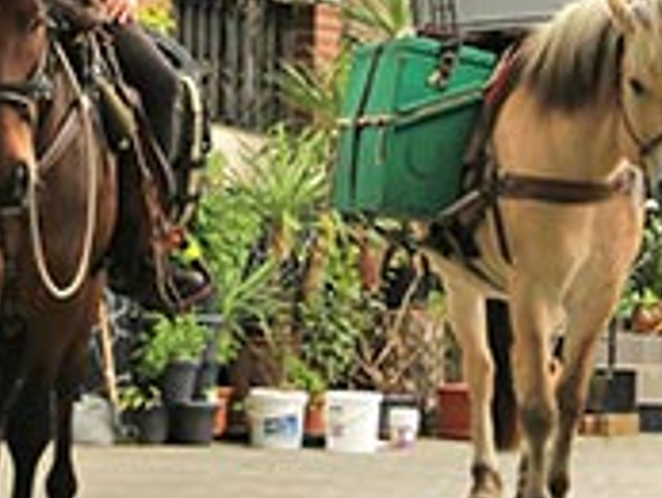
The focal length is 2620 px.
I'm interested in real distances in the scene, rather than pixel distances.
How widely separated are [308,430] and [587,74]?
652cm

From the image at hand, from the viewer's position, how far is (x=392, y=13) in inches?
669

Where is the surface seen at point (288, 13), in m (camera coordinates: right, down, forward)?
(-0.28, -1.56, 17.40)

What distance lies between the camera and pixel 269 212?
15748mm

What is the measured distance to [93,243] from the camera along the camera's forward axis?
756 cm

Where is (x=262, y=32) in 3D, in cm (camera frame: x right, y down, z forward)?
(-45, -140, 1703)

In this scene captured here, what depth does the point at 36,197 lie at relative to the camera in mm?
7234

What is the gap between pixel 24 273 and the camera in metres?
7.32

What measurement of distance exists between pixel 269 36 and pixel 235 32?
21.0 inches

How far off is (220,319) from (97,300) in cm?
752

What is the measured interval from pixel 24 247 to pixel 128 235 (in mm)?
711

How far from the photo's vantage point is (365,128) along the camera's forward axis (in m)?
10.3

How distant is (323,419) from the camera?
49.6 feet

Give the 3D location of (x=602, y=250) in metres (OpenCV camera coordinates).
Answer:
(0.97, 0.01, 9.39)

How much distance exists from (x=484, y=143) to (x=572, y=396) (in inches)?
39.0

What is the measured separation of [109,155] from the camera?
772cm

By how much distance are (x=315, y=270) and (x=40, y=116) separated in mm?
8621

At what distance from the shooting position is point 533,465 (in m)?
9.24
